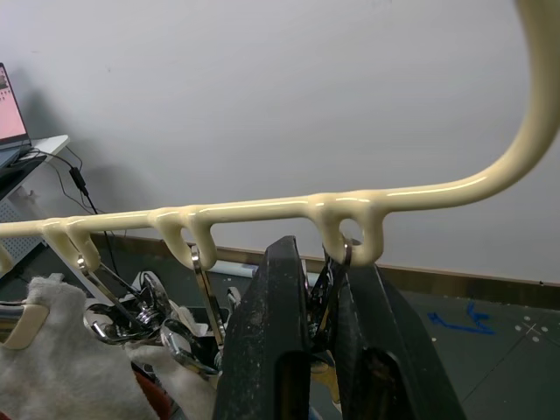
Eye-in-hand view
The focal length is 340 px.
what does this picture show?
it shows a black gripper reaching up to a metal clip hanging from a cream looped rail, with a pale wall and a dark green floor behind.
I want to know how far the point at (x=347, y=259) is from the clip at (x=334, y=263). Give it in m.
0.004 metres
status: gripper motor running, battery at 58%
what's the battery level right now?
58%
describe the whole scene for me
a cream-coloured coated rail with small loops runs across the view, with shiny metal clips hanging from it and dark gripper fingers around one of them. some greyish fabric is at the lower left, and part of a laptop shows at the left edge. behind it all are a plain pale wall and a dark green floor with some blue marks.
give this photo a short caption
gripper at a cream rack with metal clips
